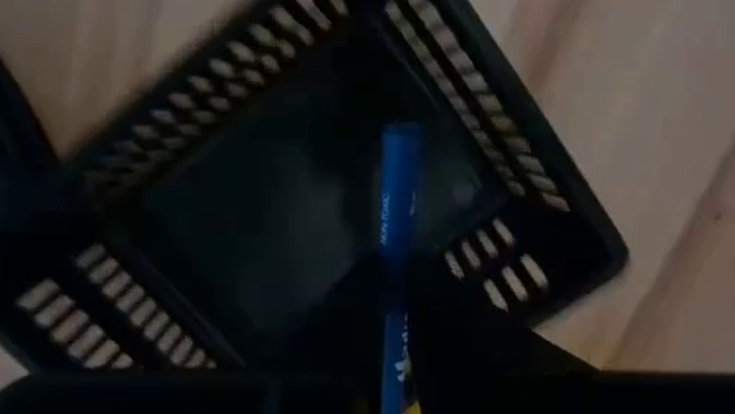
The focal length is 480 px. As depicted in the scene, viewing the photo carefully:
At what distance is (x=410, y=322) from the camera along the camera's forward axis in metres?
0.095

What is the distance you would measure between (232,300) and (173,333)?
24mm

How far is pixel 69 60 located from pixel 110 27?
0.019 metres

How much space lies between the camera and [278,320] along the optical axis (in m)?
0.188

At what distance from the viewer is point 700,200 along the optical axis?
7.07 inches

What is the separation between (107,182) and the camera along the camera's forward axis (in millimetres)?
140

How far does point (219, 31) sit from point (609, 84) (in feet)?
0.432

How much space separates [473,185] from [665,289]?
0.093m

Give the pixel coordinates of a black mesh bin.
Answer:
[502, 121]

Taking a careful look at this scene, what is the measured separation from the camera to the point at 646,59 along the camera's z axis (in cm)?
16.4

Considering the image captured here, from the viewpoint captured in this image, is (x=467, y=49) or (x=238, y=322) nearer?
(x=467, y=49)

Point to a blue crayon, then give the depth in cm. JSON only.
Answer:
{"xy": [396, 223], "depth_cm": 10.0}

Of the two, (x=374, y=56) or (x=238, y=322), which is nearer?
(x=374, y=56)

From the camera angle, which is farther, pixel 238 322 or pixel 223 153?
pixel 238 322

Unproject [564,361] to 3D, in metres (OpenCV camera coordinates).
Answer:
(0.025, 0.020, 0.061)

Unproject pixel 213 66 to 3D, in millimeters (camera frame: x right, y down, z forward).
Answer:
(-40, -36, 120)

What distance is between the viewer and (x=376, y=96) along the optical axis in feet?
0.533

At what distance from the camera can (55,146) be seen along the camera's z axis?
0.169m

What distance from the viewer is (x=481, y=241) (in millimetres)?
165
